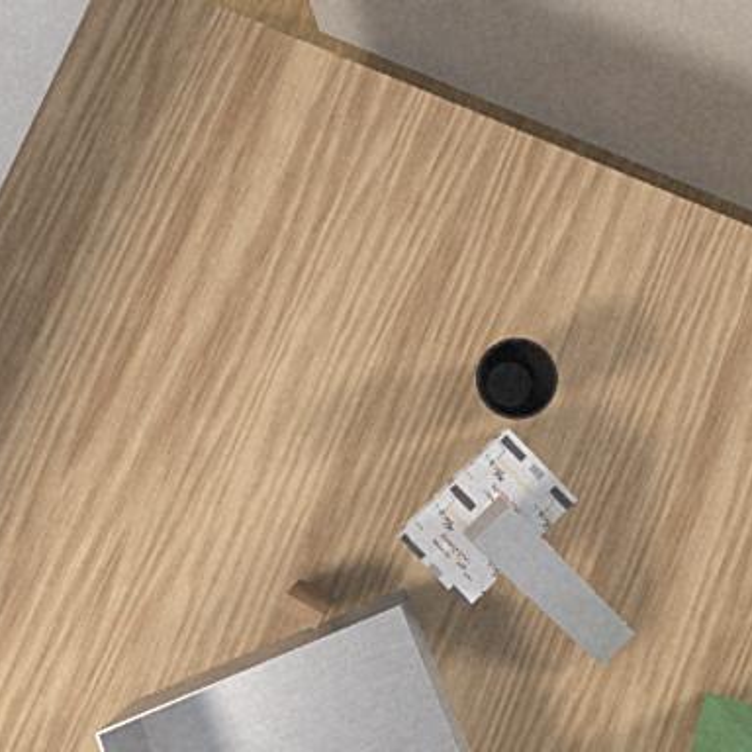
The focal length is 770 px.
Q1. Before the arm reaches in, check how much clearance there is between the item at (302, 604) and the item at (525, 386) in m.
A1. 0.217 m

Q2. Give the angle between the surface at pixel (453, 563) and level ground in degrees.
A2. 0°

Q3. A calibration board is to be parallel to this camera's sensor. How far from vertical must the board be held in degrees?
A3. 83°

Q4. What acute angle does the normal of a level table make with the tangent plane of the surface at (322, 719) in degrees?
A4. 90°

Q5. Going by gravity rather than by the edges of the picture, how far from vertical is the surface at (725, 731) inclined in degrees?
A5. 0°

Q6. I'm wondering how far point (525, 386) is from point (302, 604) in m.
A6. 0.271 m

